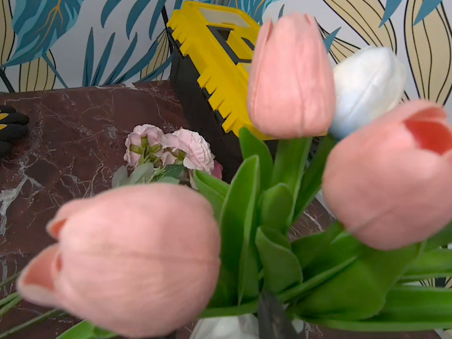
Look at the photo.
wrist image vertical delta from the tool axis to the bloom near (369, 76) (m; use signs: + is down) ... -0.062
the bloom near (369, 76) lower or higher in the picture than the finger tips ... higher
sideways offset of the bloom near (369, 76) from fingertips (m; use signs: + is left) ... -0.053
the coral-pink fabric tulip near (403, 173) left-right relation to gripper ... right
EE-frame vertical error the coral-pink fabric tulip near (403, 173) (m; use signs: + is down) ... -0.054
